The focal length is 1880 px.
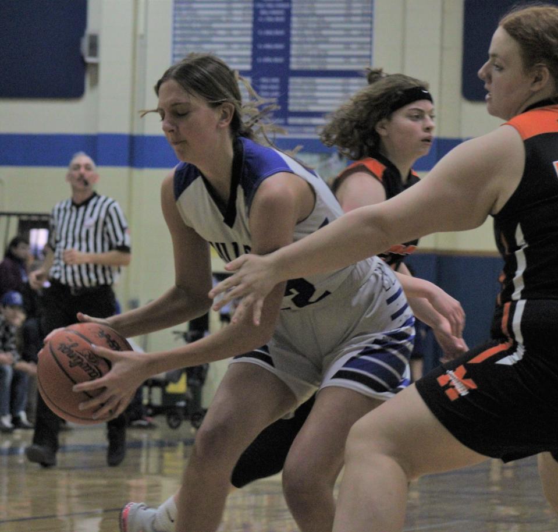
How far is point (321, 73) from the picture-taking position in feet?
60.4

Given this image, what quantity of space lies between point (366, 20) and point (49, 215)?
3.74 meters

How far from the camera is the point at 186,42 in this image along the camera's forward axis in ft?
61.5

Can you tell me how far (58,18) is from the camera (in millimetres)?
19505

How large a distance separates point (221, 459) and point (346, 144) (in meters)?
1.78

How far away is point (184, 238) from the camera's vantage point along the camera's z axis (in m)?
5.56

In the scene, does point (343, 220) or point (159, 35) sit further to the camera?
point (159, 35)

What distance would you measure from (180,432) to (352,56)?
4.76 m

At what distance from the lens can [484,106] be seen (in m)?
19.0

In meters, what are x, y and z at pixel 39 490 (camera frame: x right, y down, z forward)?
(-1.18, 1.11, 9.29)

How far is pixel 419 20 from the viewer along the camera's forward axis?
18.9 metres

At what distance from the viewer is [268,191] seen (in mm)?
4842

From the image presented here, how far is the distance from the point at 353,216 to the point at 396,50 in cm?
1508

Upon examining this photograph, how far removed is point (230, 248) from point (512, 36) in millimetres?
1638

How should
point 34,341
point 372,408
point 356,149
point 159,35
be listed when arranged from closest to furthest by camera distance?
point 372,408
point 356,149
point 34,341
point 159,35

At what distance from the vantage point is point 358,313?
17.8 ft

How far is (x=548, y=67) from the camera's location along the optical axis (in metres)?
3.90

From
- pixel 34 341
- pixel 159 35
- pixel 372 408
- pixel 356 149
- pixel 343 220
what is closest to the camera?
pixel 343 220

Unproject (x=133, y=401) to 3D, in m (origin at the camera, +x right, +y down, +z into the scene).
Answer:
(-1.19, 1.11, 15.41)

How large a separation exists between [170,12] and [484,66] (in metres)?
14.9

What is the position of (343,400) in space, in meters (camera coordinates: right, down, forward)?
(0.17, 0.36, 5.06)

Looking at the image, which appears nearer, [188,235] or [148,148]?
[188,235]

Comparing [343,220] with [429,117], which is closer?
[343,220]
